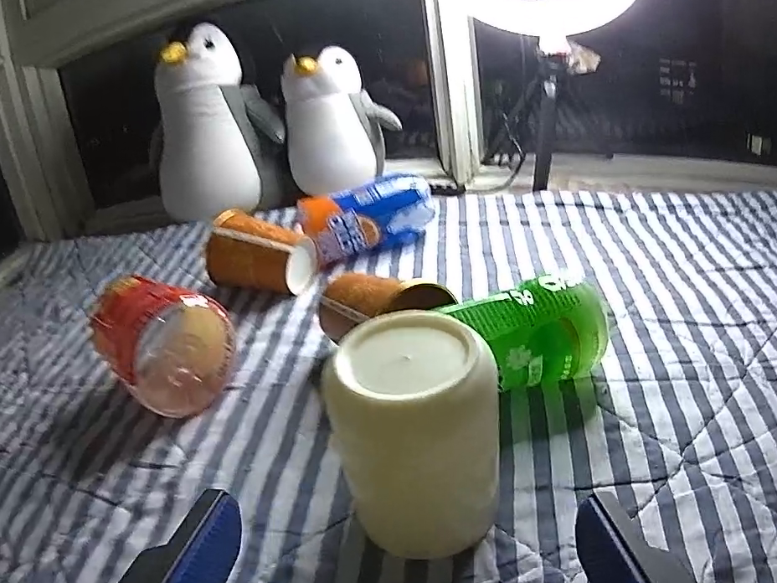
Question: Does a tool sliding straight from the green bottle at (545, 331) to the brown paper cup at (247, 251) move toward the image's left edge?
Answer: yes

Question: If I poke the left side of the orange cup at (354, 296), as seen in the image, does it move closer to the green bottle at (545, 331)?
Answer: yes

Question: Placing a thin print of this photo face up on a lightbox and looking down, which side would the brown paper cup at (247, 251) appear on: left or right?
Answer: left

